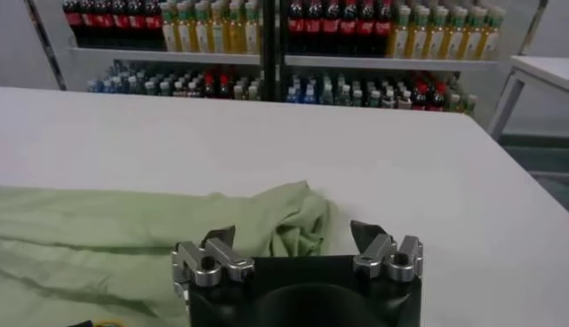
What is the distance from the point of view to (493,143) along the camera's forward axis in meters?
0.516

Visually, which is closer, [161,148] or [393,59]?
[161,148]

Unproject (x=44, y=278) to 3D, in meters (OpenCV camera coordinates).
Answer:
(-0.234, 0.107, 0.282)

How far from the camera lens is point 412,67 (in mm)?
1233

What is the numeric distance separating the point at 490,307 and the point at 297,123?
403mm

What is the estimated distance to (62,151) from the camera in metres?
0.471

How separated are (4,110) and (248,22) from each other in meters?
0.901

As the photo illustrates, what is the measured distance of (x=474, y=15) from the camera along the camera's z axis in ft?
3.723

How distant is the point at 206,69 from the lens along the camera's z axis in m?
1.563

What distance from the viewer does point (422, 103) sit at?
1.308 metres

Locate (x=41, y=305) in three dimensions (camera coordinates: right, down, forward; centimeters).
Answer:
(-22.5, 12.6, 26.7)

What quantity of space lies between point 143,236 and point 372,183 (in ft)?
0.986

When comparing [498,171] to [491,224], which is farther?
[498,171]

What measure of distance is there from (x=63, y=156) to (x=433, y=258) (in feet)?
1.772

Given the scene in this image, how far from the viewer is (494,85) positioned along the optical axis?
49.44 inches

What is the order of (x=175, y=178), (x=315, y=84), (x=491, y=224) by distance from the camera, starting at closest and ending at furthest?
(x=491, y=224)
(x=175, y=178)
(x=315, y=84)

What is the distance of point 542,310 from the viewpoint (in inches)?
10.59

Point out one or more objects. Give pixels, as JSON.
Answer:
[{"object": "shirt", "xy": [298, 218]}]
